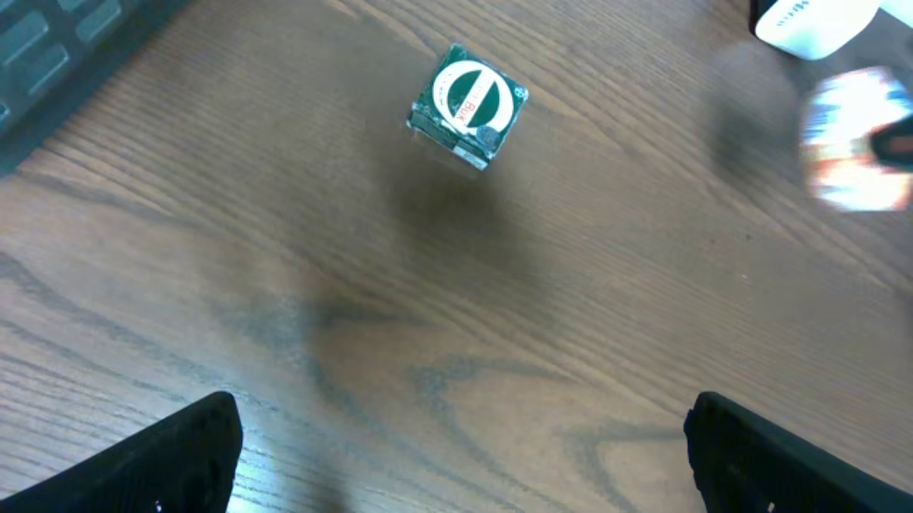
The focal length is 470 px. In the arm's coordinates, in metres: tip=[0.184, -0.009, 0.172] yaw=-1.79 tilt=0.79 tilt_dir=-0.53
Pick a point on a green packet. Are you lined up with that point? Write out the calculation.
Green packet: at (467, 106)
Going straight down, the gripper lands at: (362, 401)
Error right in the image: about 0.054 m
Error up in the image: about 0.187 m
Image right, in the arm's axes = (cos(yaw), sin(yaw)) = (cos(-1.79), sin(-1.79)) = (-0.217, -0.976)
Image up, in the arm's axes = (-sin(yaw), cos(yaw)) = (0.976, -0.217)
Move = error right * image right + error up * image up = 0.054 * (-0.217, -0.976) + 0.187 * (0.976, -0.217) = (0.171, -0.093) m
Goal = tip + move = (0.184, -0.009) + (0.171, -0.093) = (0.355, -0.102) m
Length of the move = sqrt(0.171^2 + (-0.093)^2) = 0.195 m
Lined up (within 0.02 m)? 0.195 >= 0.02, so no
